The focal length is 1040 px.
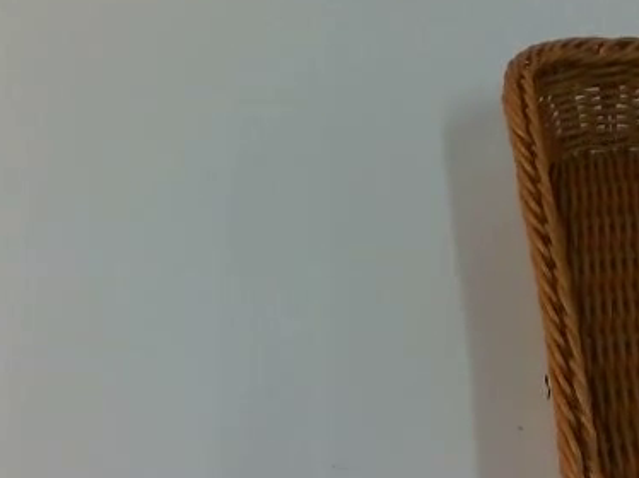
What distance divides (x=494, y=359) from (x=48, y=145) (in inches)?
10.71

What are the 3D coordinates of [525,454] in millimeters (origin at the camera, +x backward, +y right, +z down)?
(-471, 93, 98)

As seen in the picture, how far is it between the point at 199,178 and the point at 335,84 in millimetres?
109

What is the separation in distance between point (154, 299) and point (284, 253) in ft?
0.234

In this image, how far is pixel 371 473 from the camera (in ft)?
1.515

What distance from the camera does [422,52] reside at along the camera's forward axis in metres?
0.650

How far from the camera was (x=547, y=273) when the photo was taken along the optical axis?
46.0cm

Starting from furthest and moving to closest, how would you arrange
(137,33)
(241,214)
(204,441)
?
(137,33) → (241,214) → (204,441)

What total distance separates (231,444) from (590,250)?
207 millimetres

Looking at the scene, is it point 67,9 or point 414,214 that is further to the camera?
point 67,9

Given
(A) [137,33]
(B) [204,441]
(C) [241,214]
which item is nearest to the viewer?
(B) [204,441]

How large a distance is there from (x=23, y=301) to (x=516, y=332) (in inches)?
9.58

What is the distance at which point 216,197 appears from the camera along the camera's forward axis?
566mm

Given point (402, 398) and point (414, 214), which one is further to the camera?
point (414, 214)

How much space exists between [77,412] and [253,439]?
0.082m

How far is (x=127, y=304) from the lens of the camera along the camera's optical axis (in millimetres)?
517

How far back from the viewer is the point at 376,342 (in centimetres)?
50.7

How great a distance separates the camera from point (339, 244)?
0.547 m

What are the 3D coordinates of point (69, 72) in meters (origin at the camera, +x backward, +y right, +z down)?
(-0.626, -0.147, -0.098)

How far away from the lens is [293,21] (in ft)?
2.178

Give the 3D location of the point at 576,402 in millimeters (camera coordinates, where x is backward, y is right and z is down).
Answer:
(-417, 103, 65)

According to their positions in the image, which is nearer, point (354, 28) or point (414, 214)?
point (414, 214)

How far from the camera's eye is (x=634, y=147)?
1.904 ft
